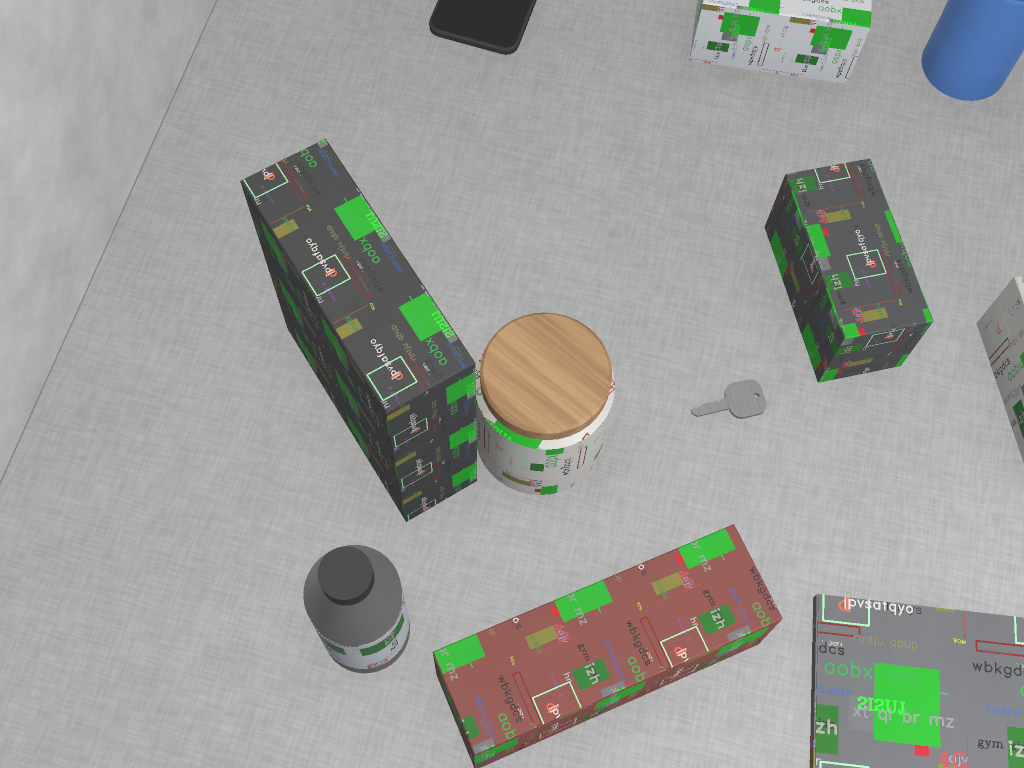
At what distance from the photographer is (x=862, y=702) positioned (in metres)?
0.81

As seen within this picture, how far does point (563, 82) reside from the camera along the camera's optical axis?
1.01 metres

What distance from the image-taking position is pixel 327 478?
34.50 inches

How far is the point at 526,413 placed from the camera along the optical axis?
776 millimetres

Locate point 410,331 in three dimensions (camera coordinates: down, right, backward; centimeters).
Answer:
(-2.8, -5.5, -70.3)

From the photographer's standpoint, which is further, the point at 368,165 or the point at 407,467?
the point at 368,165

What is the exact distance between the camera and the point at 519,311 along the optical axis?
929mm

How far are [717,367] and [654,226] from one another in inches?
4.73

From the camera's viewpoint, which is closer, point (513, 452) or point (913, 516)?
point (513, 452)

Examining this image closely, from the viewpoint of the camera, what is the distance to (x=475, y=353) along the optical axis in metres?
0.92

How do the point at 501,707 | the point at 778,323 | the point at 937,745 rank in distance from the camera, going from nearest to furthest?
the point at 501,707 → the point at 937,745 → the point at 778,323

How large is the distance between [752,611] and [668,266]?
283 mm

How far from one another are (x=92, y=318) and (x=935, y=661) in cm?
61.6

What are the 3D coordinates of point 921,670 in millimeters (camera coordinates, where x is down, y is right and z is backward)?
(182, 260, -823)

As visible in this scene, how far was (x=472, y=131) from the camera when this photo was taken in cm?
98.8

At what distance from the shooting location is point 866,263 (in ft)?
2.84

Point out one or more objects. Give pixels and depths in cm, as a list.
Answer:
- box (604, 645): 76.0 cm
- bottle (358, 608): 72.1 cm

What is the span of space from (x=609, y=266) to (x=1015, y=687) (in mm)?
392
